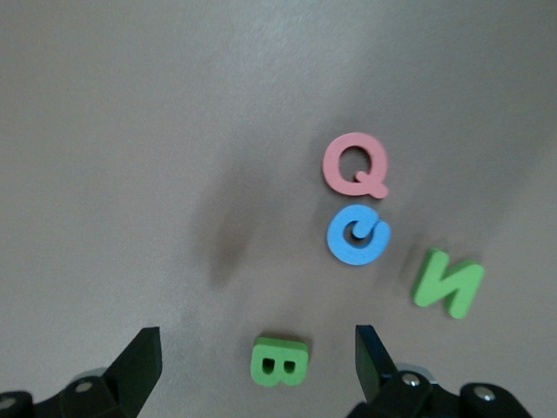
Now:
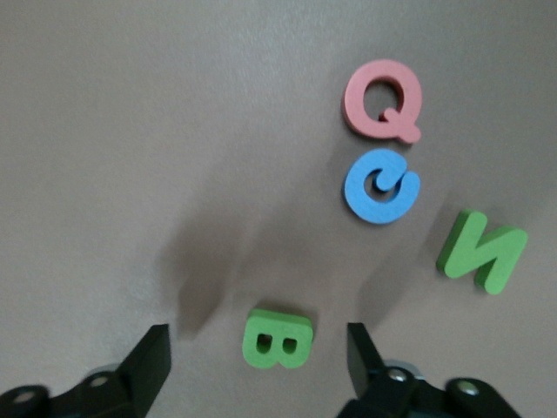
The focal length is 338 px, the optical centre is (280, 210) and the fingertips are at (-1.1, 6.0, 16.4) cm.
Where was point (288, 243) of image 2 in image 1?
[283, 282]
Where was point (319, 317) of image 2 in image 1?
[314, 342]
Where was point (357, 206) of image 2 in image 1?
[338, 252]
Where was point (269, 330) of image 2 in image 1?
[272, 355]
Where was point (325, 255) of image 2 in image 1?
[315, 291]
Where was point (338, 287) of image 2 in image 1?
[327, 317]
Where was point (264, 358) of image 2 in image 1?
[268, 378]
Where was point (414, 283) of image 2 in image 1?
[392, 311]
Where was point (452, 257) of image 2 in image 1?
[420, 289]
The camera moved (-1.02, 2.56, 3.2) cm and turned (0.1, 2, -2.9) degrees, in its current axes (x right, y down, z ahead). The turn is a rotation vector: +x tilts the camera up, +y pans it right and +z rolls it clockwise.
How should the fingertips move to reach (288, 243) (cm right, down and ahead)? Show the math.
Match in image 1: (283, 282)
Lens distortion: small
With the camera's turn undone = (283, 282) rotated by (-0.1, -2, 2.9) degrees = (268, 282)
Shift in y = 282 − 243 = 39 px
Pixels from centre = 282 − 210 = 72 px
Depth = (focal length × move down − pixels from centre × move ahead) / shift = (338 × 2.56 − 72 × 3.2) / 39 = (865.28 − 230.4) / 39 = 634.88 / 39 = 16.3 cm
Right of the camera = (x − centre x) × depth / focal length = (288 − 280) × 16.3 / 338 = 0.4 cm
Down from the camera = (y − centre y) × depth / focal length = (243 − 210) × 16.3 / 338 = 1.6 cm
From the fingertips = (right, down, depth) − fingertips = (0.4, 1.6, 16.3) − (-1.1, 6.0, 16.4) = (1.5, -4.4, -0.1) cm
Between the fingers? no
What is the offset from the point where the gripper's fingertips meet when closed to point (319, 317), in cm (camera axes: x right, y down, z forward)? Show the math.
Match in image 1: (314, 342)
Lens distortion: small
With the camera's turn undone = (314, 342) rotated by (-0.1, -2, 2.9) degrees = (295, 344)
Shift in y = 344 − 317 = 27 px
Pixels from centre = 344 − 210 = 134 px
Depth = (focal length × move down − pixels from centre × move ahead) / shift = (338 × 2.56 − 134 × 3.2) / 27 = (865.28 − 428.8) / 27 = 436.48 / 27 = 16.2 cm
Right of the camera = (x − centre x) × depth / focal length = (319 − 280) × 16.2 / 338 = 1.9 cm
Down from the camera = (y − centre y) × depth / focal length = (317 − 210) × 16.2 / 338 = 5.1 cm
From the fingertips = (right, down, depth) − fingertips = (1.9, 5.1, 16.2) − (-1.1, 6.0, 16.4) = (3.0, -0.9, -0.2) cm
Between the fingers? maybe
